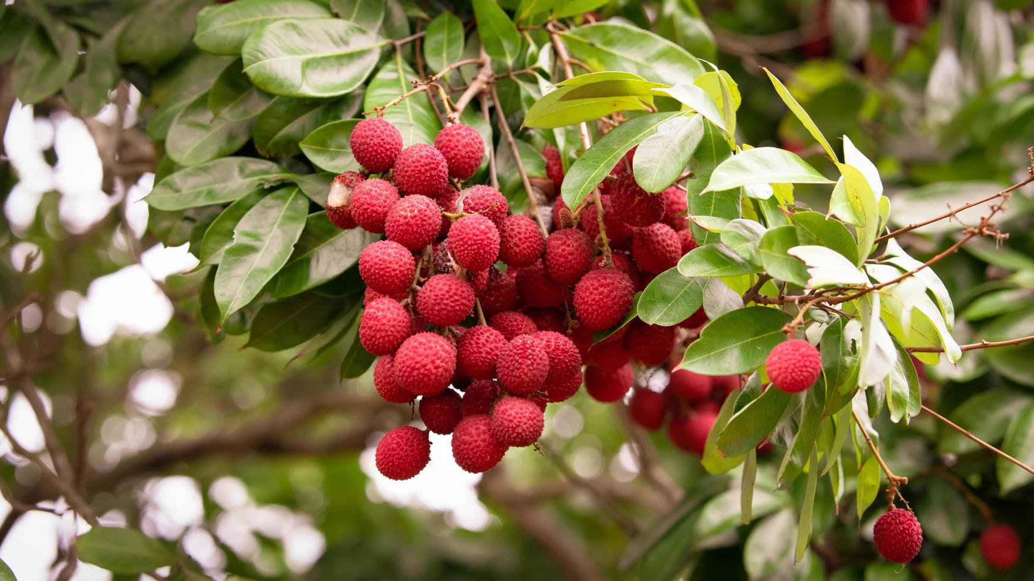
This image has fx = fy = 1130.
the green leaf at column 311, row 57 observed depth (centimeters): 67
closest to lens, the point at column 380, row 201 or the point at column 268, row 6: point at column 380, row 201
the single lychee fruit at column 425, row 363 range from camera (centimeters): 55
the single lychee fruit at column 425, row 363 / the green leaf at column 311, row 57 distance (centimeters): 23
